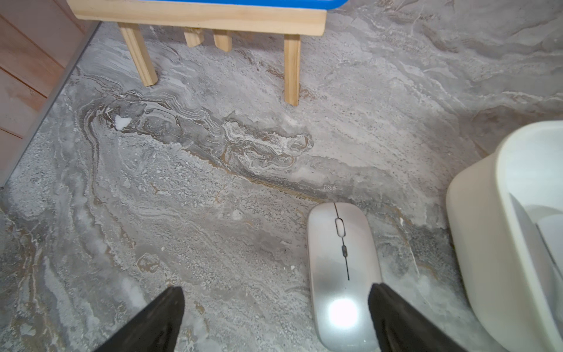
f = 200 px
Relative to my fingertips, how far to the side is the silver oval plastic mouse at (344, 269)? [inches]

right by 2.1 in

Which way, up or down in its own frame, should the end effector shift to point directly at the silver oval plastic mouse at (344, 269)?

down

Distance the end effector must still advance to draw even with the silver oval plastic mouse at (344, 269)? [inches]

approx. 1.8 in

